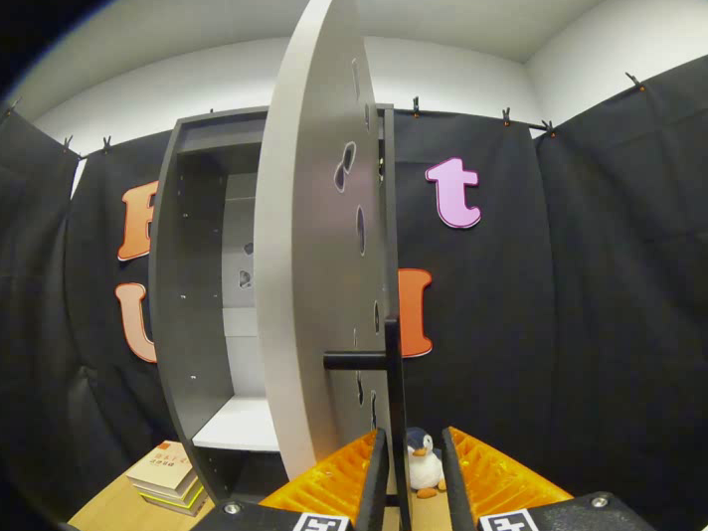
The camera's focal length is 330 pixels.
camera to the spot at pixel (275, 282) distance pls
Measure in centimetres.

Roughly 12.7 cm from the viewpoint.

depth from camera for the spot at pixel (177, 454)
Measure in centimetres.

Looks like 62.3 cm.

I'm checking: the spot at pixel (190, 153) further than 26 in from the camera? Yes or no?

No.

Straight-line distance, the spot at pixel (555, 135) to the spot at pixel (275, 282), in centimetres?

roughly 145.8 cm

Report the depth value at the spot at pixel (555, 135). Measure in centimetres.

110.0 cm.

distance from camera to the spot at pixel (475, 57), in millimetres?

Somewhere near 1606 mm.

